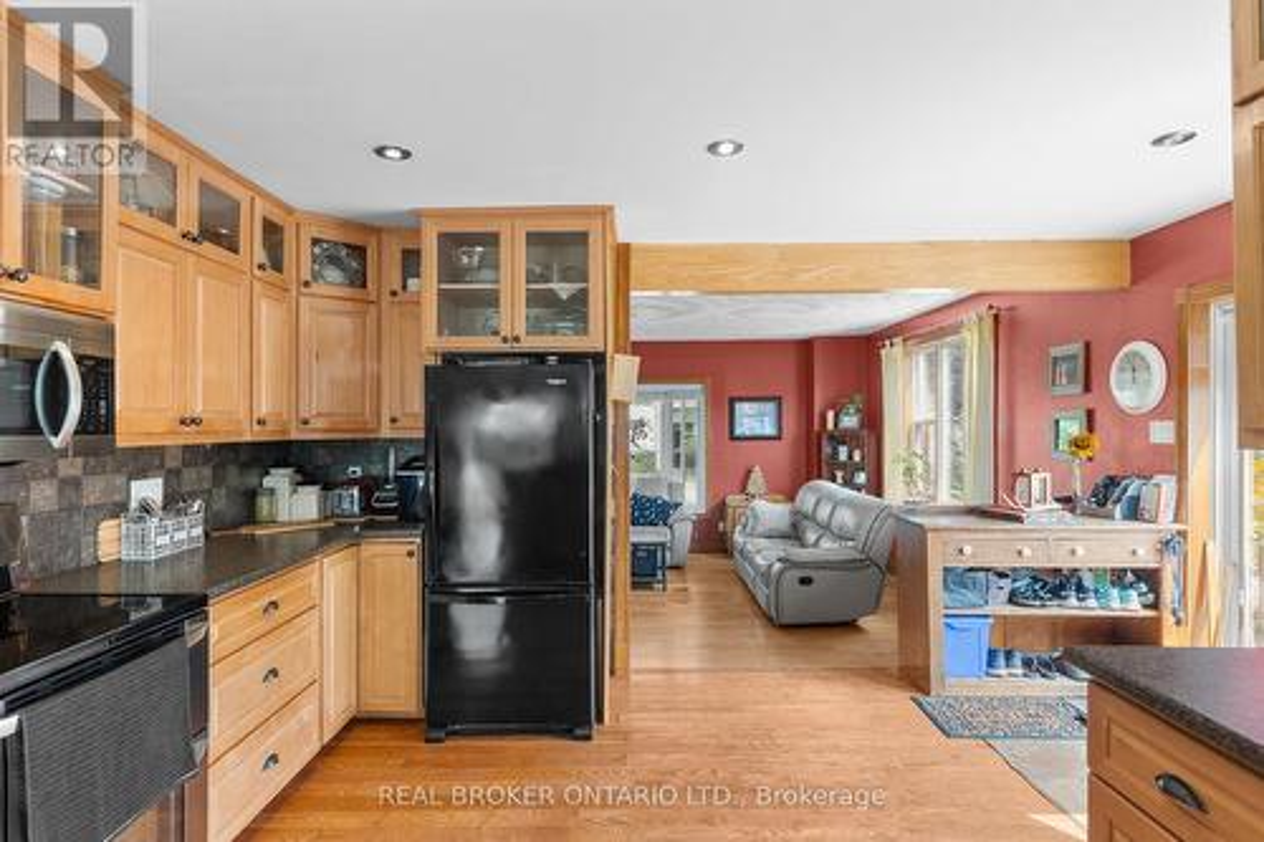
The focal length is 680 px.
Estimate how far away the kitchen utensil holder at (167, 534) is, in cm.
244.1
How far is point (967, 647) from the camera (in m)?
3.578
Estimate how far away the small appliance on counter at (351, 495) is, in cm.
347.3
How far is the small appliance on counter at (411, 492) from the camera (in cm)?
338.9
